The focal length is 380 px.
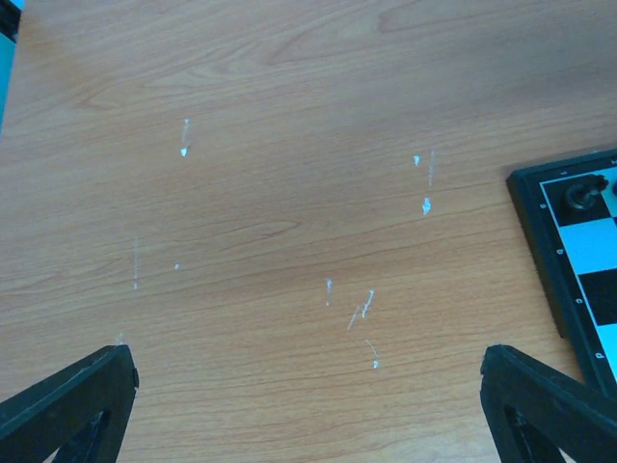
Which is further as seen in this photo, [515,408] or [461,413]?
[461,413]

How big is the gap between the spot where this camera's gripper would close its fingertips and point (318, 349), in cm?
18.0

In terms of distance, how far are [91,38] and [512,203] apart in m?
0.468

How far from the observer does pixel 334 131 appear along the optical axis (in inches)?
12.49

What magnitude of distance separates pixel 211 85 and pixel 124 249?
174 millimetres

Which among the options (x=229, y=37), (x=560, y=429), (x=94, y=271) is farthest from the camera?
(x=229, y=37)

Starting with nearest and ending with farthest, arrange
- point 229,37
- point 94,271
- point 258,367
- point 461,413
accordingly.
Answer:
point 461,413 → point 258,367 → point 94,271 → point 229,37

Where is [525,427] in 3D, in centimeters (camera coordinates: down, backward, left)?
(4.2, -8.0, -4.7)

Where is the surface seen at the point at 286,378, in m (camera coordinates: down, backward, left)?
(0.103, -0.267, 0.013)

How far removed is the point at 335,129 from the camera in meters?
0.317

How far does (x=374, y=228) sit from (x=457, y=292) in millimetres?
74

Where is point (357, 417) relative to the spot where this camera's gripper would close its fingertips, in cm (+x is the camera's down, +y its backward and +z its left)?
(8.8, -15.5, -3.4)

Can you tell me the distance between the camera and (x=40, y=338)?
0.322 m

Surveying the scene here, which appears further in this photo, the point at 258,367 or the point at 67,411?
the point at 258,367

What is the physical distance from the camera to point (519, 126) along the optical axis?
0.930ft

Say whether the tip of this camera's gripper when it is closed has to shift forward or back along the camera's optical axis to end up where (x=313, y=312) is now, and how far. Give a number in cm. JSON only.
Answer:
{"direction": "forward", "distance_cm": 18.2}

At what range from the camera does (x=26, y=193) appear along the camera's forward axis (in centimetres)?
37.5

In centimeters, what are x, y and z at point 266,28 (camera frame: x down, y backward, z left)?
(-20.1, -36.8, 3.8)

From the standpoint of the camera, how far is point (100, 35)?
0.422m

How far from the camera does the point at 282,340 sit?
276 mm

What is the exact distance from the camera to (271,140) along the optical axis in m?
0.328

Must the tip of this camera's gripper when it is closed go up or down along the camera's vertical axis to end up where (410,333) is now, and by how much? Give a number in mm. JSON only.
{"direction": "down", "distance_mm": 34}

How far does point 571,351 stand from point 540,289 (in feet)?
0.134

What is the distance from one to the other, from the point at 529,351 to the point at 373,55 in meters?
0.263

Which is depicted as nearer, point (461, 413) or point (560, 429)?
point (560, 429)

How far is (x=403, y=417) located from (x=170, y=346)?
179 millimetres

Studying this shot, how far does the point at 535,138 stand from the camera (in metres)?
0.278
